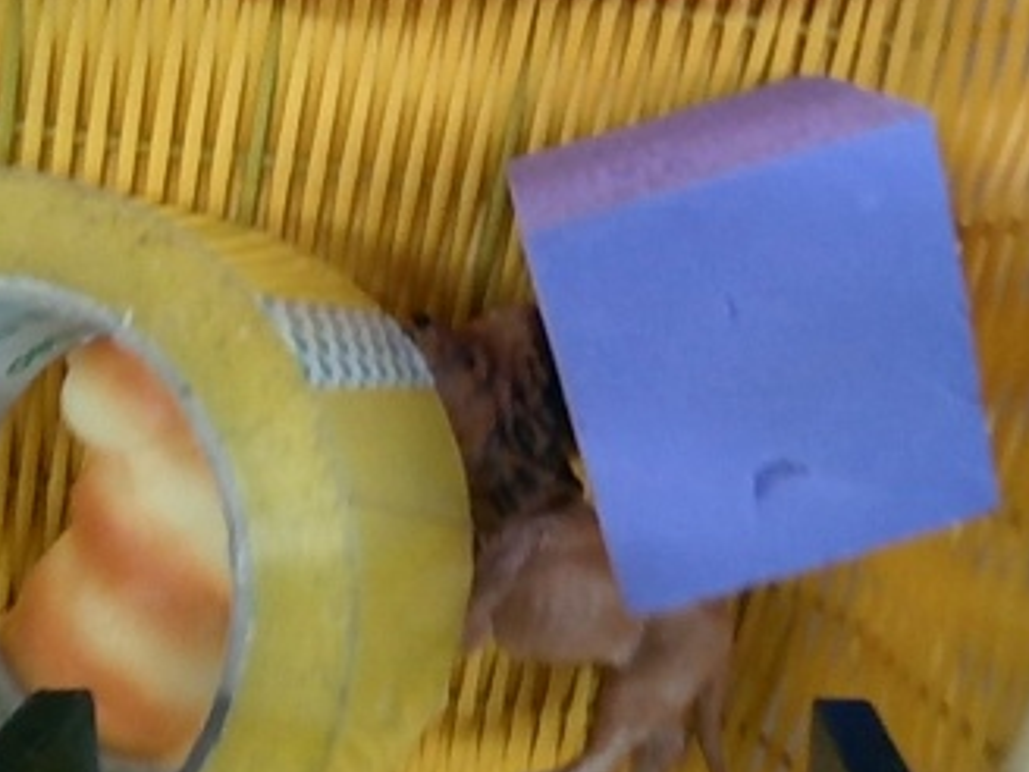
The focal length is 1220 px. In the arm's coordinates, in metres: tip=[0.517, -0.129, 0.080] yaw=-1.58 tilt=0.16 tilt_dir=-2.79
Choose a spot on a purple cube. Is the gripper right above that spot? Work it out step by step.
Purple cube: at (757, 343)
Where the gripper would land: (463, 648)
Gap right in the picture ≈ 0.044 m
Gap up in the picture ≈ 0.046 m
Picture right, in the arm's axes = (cos(yaw), sin(yaw)) = (cos(-1.58), sin(-1.58)) = (-0.009, -1.000)
Picture up, in the arm's axes = (-sin(yaw), cos(yaw)) = (1.000, -0.009)
Move = gap right × picture right + gap up × picture up = 0.044 × (-0.009, -1.000) + 0.046 × (1.000, -0.009) = (0.046, -0.044) m
Target = tip + move = (0.517, -0.129) + (0.046, -0.044) = (0.563, -0.173) m
Distance to move = √(0.046² + (-0.044)²) = 0.064 m
Lined up (within 0.02 m)? 0.064 ≥ 0.02, so no
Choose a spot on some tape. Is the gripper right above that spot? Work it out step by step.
Tape: at (64, 560)
Where the gripper would land: (463, 648)
Gap right in the picture ≈ -0.070 m
Gap up in the picture ≈ -0.003 m
Picture right, in the arm's axes = (cos(yaw), sin(yaw)) = (cos(-1.58), sin(-1.58)) = (-0.009, -1.000)
Picture up, in the arm's axes = (-sin(yaw), cos(yaw)) = (1.000, -0.009)
Move = gap right × picture right + gap up × picture up = -0.070 × (-0.009, -1.000) + (-0.003) × (1.000, -0.009) = (-0.002, 0.070) m
Target = tip + move = (0.517, -0.129) + (-0.002, 0.070) = (0.515, -0.059) m
Distance to move = √((-0.002)² + 0.070²) = 0.070 m
Lined up (within 0.02 m)? 0.070 ≥ 0.02, so no
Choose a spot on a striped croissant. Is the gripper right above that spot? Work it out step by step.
Striped croissant: at (130, 560)
Where the gripper would land: (463, 648)
Gap right in the picture ≈ -0.056 m
Gap up in the picture ≈ 0.001 m
Picture right, in the arm's axes = (cos(yaw), sin(yaw)) = (cos(-1.58), sin(-1.58)) = (-0.009, -1.000)
Picture up, in the arm's axes = (-sin(yaw), cos(yaw)) = (1.000, -0.009)
Move = gap right × picture right + gap up × picture up = -0.056 × (-0.009, -1.000) + 0.001 × (1.000, -0.009) = (0.002, 0.056) m
Target = tip + move = (0.517, -0.129) + (0.002, 0.056) = (0.519, -0.073) m
Distance to move = √(0.002² + 0.056²) = 0.056 m
Lined up (within 0.02 m)? 0.056 ≥ 0.02, so no
